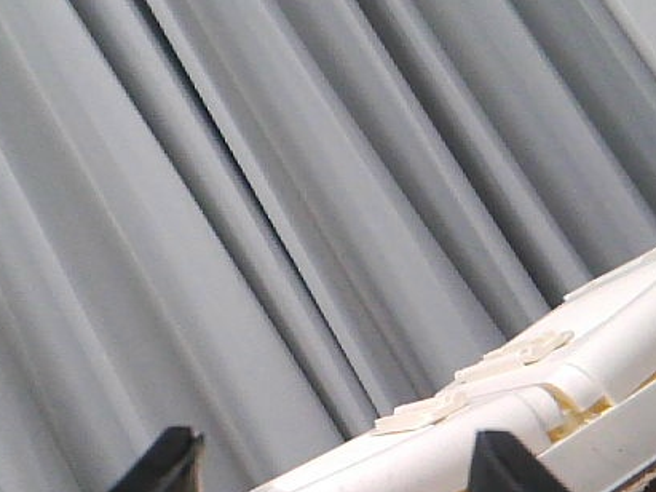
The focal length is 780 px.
measured depth of point (42,133):
90.2 cm
nearer item, point (410,337) vs point (519,488):
point (519,488)
point (249,64) camera depth:
96.2 cm
